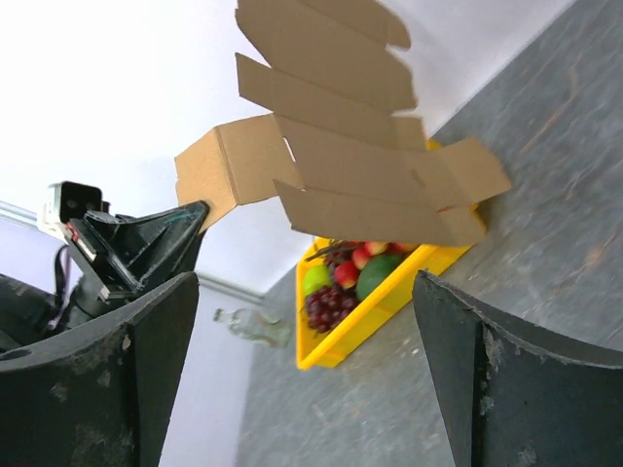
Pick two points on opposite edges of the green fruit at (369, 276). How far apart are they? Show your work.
True size ≈ 7.2 cm
Opposite edges: (356, 290), (391, 255)
Size in the image = sqrt((391 - 356)^2 + (290 - 255)^2) = 49 px
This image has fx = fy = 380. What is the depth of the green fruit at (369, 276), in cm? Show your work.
Depth = focal length * true size / size in the image = 380 * 7.2 / 49 = 55.8 cm
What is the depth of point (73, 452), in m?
0.073
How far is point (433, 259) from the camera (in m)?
0.465
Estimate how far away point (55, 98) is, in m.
0.693
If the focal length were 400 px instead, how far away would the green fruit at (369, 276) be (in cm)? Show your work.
Depth = focal length * true size / size in the image = 400 * 7.2 / 49 = 58.8 cm
